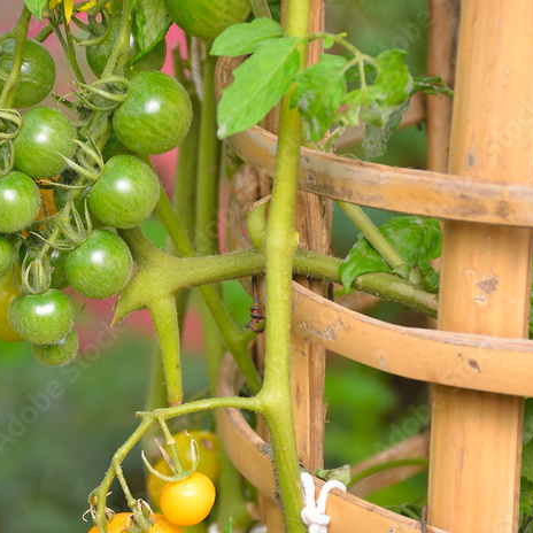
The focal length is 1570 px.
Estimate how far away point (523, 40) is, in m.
0.465
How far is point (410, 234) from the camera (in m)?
0.535
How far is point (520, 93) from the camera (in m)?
0.467
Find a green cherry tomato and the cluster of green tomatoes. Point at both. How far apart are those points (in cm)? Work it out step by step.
Green cherry tomato: pixel (153, 114), depth ≈ 51.0 cm
Cluster of green tomatoes: pixel (56, 191), depth ≈ 53.4 cm
Difference in the image plane ≈ 4.0 cm
Depth difference = 53.4 - 51.0 = 2.4 cm
Distance = √(difference in the image plane² + depth difference²) = √(4.0² + 2.4²) = 4.7 cm
